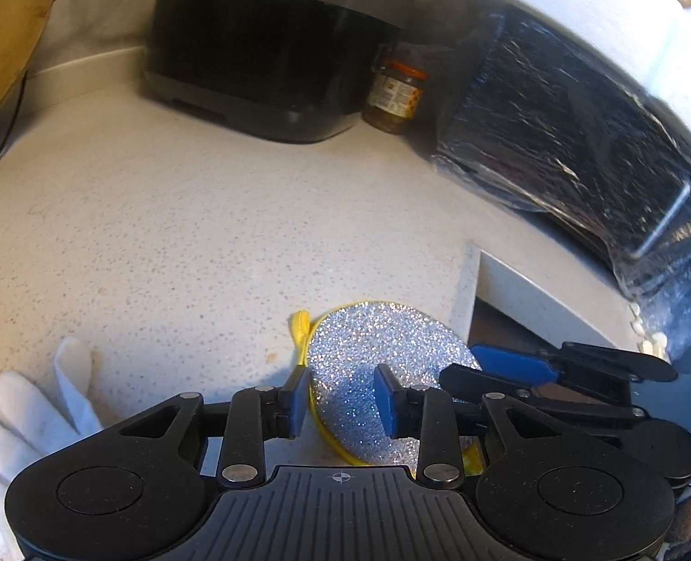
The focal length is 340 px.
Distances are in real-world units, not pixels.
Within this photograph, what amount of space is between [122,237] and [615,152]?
1.740 feet

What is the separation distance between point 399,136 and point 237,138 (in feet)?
0.896

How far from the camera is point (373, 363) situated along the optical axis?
0.176 m

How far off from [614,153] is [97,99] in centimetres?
69.9

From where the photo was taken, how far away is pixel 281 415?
0.319 feet

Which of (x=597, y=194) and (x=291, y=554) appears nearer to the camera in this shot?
(x=291, y=554)

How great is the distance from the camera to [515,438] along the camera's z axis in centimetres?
6.7

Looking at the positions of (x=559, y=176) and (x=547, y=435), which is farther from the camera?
(x=559, y=176)

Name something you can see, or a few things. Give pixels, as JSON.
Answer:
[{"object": "crumpled white glove", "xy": [42, 401]}]

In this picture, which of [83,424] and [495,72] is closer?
[83,424]

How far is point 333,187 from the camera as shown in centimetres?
32.5

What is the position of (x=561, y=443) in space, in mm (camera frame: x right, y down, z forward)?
(50, 37, 61)

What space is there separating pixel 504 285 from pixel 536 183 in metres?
0.173

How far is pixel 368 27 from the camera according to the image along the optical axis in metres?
0.292

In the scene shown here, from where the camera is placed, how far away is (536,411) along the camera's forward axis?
0.081 m

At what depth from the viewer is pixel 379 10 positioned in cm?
28.2

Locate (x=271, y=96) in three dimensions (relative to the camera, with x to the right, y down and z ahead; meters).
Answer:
(-0.077, -0.195, 0.317)

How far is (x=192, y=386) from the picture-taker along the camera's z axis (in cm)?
15.0
